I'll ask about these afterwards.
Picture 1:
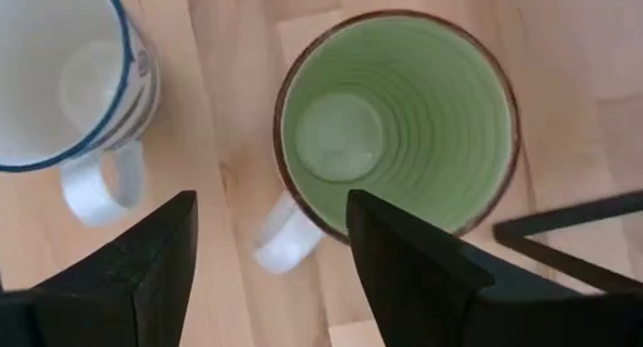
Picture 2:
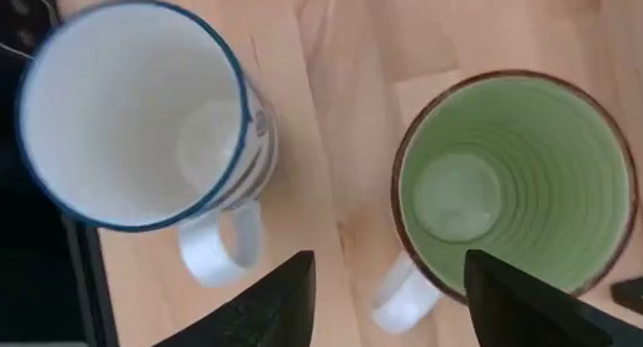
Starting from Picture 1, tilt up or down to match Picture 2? up
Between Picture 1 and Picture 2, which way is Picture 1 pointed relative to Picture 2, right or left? right
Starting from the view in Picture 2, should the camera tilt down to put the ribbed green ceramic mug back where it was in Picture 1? yes
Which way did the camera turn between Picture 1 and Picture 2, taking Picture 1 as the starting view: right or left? left
